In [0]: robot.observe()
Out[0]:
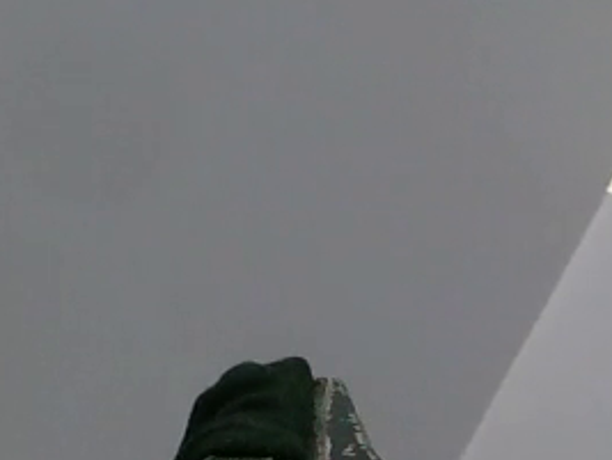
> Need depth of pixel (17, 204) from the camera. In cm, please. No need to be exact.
82 cm
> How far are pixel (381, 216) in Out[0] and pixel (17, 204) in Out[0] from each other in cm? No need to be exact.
39 cm
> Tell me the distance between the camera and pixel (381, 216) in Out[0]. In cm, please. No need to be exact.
100 cm
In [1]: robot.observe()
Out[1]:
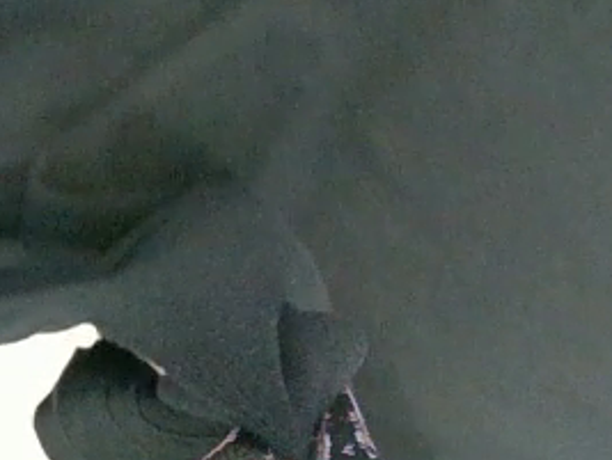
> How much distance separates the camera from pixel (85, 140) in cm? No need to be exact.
28 cm
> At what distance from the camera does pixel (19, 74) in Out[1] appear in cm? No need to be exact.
27 cm
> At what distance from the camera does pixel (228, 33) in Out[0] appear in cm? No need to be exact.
85 cm
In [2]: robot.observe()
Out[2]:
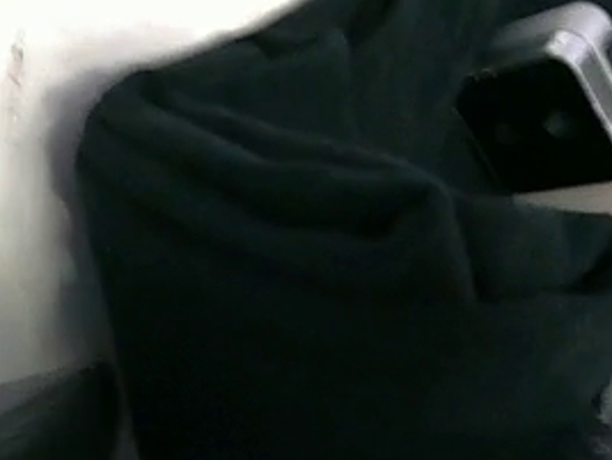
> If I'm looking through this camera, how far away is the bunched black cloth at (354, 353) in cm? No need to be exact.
13 cm
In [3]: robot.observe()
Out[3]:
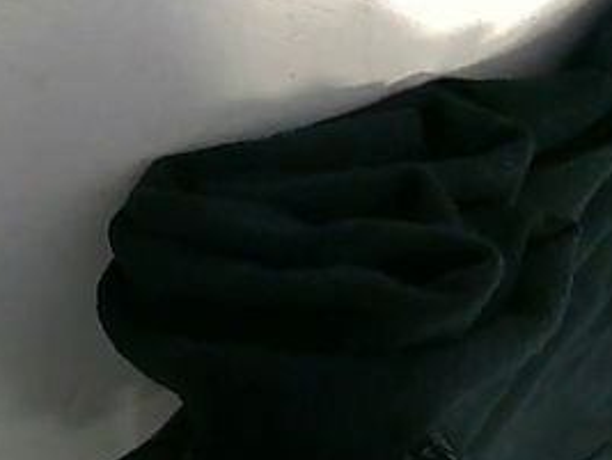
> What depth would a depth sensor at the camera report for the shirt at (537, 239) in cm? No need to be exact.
15 cm
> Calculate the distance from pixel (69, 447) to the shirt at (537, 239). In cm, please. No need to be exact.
9 cm
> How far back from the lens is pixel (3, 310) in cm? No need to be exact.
12 cm
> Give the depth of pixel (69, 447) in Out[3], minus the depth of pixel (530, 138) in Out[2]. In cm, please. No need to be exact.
-8 cm
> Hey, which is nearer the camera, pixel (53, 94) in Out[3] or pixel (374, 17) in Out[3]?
Pixel (53, 94) in Out[3]
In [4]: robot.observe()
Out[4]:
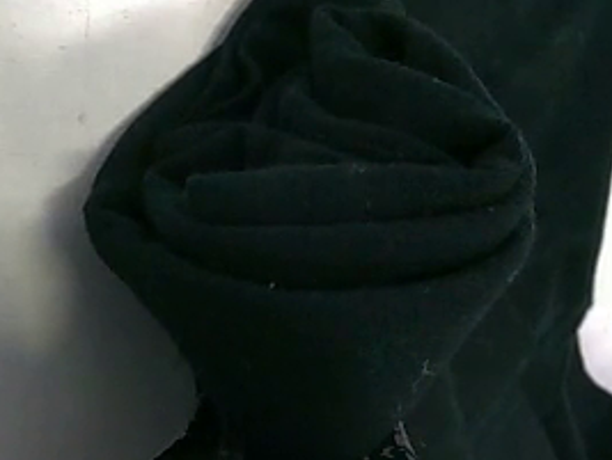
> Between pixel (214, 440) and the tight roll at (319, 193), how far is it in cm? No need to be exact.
4 cm
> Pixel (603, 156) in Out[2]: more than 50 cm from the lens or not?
No
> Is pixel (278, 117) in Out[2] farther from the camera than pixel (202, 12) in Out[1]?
No
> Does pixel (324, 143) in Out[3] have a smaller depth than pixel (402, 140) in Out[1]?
Yes
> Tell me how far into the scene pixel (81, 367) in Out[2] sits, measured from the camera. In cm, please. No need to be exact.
15 cm
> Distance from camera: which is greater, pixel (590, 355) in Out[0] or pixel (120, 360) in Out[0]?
Pixel (590, 355) in Out[0]
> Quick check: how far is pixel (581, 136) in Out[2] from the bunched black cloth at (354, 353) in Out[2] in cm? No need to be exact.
12 cm
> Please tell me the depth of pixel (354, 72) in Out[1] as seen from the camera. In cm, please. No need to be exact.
29 cm
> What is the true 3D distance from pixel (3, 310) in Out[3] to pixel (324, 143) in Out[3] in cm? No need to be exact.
5 cm
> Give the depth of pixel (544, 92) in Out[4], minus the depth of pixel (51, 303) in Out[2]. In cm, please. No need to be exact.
8 cm
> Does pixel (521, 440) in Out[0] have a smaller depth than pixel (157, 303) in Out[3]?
No
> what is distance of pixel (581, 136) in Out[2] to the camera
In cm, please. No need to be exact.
22 cm
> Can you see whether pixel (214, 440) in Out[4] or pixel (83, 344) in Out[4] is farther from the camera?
Pixel (83, 344) in Out[4]
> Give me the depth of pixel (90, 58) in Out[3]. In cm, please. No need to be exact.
10 cm
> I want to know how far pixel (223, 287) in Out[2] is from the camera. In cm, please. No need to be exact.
13 cm
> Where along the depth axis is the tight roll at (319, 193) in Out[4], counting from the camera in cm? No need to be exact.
13 cm
